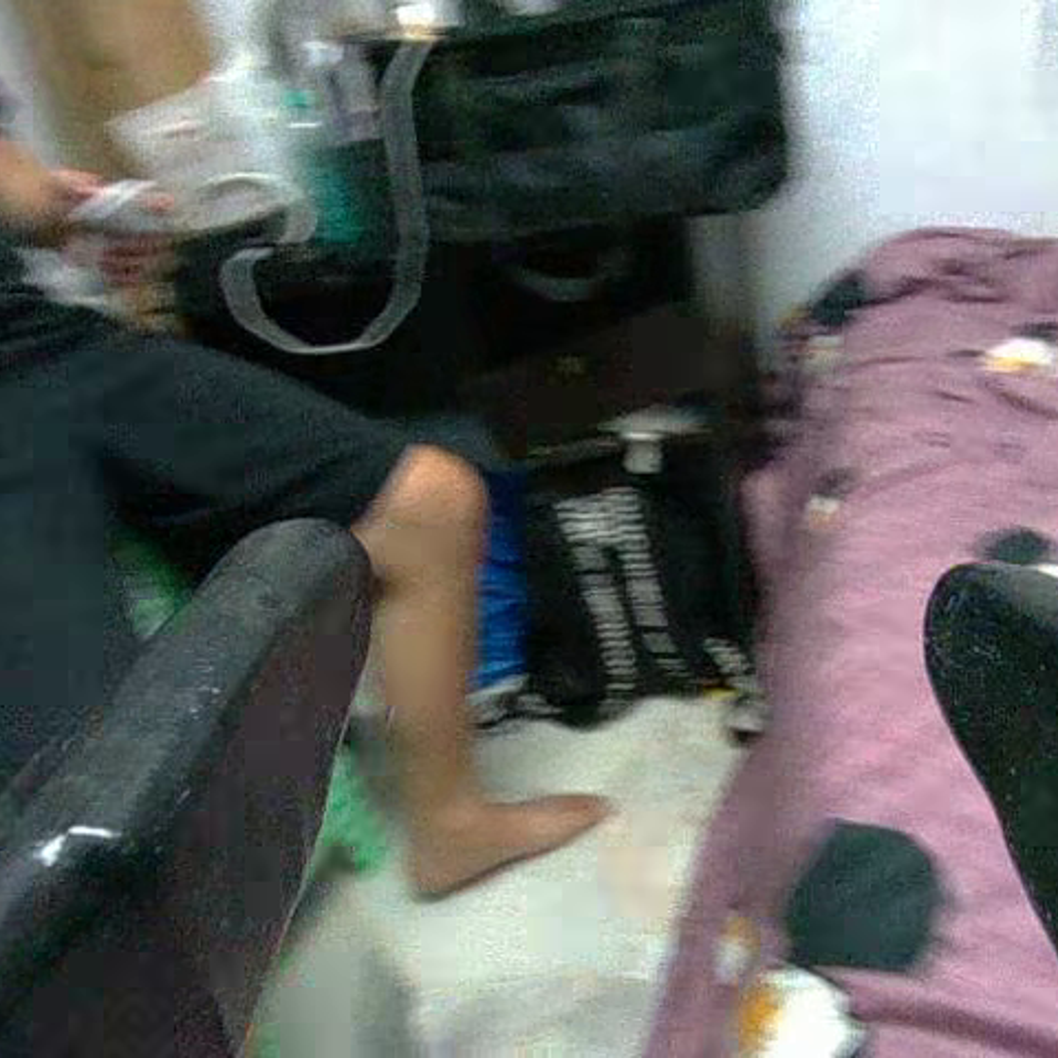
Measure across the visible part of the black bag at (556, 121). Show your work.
True size ~ 38.1 cm
Edges: (417, 121), (781, 121)
Size in the image = 781 - 417 = 364 px
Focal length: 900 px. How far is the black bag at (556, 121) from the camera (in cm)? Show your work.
Distance from the camera = focal length * true size / size in the image = 900 * 38.1 / 364 = 94.2 cm
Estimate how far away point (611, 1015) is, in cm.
85.4
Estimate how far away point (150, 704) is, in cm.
6.3
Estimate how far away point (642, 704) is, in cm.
126.9
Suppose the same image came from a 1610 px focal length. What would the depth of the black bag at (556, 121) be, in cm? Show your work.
Distance from the camera = focal length * true size / size in the image = 1610 * 38.1 / 364 = 168.5 cm
